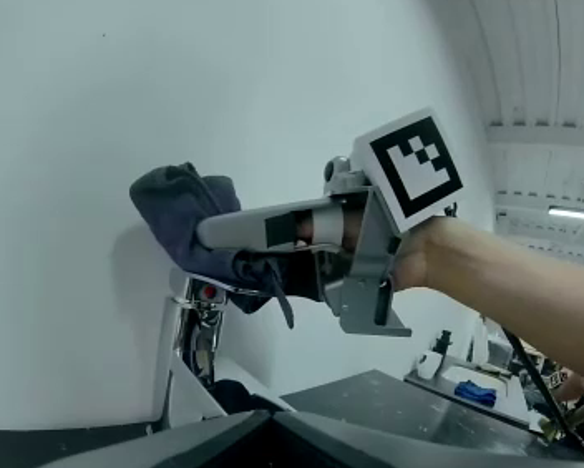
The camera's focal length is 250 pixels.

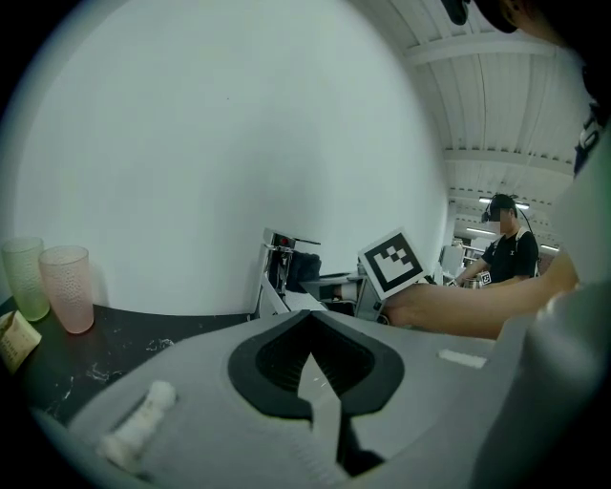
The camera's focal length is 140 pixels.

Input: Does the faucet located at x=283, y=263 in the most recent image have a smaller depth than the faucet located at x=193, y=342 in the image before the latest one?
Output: No
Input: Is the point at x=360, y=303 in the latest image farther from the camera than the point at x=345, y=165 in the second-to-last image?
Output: No
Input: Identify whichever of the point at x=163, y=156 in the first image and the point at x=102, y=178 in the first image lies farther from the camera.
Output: point at x=163, y=156 in the first image
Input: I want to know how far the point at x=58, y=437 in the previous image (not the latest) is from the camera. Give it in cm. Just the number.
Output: 12.2
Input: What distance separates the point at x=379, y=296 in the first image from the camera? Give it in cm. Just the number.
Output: 19.1
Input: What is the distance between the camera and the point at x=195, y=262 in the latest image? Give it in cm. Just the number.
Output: 19.8
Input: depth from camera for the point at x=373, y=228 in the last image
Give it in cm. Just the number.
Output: 48.7
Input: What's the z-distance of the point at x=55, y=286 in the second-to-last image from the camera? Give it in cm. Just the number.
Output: 15.5
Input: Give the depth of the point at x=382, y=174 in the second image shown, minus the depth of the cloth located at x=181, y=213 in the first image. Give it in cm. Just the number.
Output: 29.1
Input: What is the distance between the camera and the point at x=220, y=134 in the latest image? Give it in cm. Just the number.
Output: 17.6
